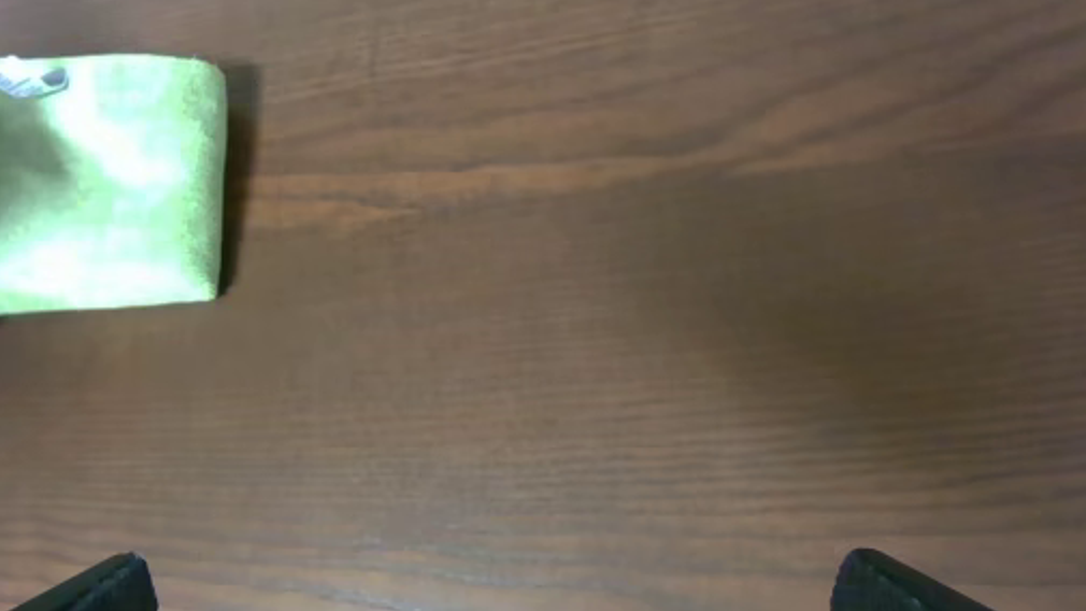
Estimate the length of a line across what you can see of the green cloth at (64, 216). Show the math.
True size ≈ 12.6 cm
Opposite edges: (64, 59), (64, 308)
Size in pixels = 308 - 59 = 249 px
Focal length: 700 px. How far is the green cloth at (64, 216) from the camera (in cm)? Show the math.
Depth = focal length * true size / size in pixels = 700 * 12.6 / 249 = 35.4 cm
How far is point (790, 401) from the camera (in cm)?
26.4
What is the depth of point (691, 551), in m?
0.258
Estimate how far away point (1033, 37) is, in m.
0.280
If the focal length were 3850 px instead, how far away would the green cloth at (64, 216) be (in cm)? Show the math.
Depth = focal length * true size / size in pixels = 3850 * 12.6 / 249 = 194.8 cm
